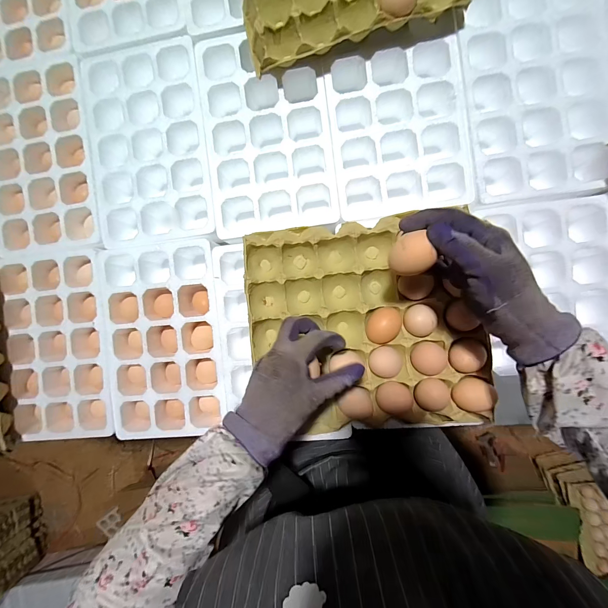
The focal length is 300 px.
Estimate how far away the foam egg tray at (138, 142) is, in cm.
47.9
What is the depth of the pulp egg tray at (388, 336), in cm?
39.4
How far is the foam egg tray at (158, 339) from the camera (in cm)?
48.3
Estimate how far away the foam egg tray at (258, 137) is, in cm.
45.8
